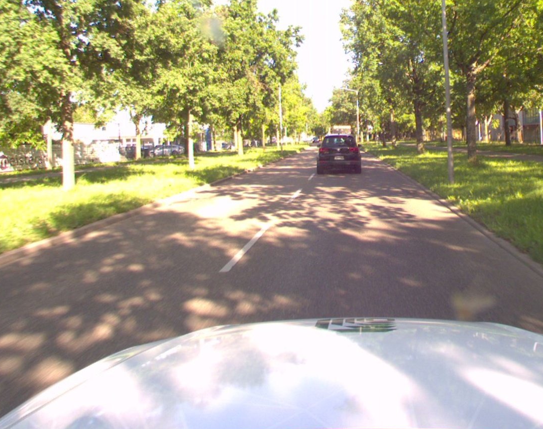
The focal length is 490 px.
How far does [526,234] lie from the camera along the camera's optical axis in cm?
638

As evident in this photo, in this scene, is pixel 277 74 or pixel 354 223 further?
pixel 277 74

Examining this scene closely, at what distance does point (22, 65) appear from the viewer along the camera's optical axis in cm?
1225

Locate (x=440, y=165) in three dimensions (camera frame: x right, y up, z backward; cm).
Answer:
(729, 201, -1993)

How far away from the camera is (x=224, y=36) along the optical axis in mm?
24158

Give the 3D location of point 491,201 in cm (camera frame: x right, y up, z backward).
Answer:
(426, 21, -892)

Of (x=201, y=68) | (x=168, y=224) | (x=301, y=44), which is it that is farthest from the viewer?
(x=301, y=44)

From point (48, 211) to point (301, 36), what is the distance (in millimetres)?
26979

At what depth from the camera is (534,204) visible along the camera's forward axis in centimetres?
839

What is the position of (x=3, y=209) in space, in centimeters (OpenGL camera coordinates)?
(-600, 23, -1248)

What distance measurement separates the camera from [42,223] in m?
10.4

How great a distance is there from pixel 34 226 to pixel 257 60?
29389 mm

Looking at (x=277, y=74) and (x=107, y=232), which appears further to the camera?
(x=277, y=74)

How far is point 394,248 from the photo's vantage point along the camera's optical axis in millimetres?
6656

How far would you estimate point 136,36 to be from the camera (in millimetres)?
14081

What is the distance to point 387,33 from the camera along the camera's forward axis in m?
26.4

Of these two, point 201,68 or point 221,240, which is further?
point 201,68

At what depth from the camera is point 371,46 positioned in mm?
26468

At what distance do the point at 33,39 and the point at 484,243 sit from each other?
14.2 m

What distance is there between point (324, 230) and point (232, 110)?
33.6m

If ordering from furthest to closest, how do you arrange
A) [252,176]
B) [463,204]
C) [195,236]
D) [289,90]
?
[289,90] → [252,176] → [463,204] → [195,236]

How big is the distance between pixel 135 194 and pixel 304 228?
22.5ft

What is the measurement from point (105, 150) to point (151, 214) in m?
35.0
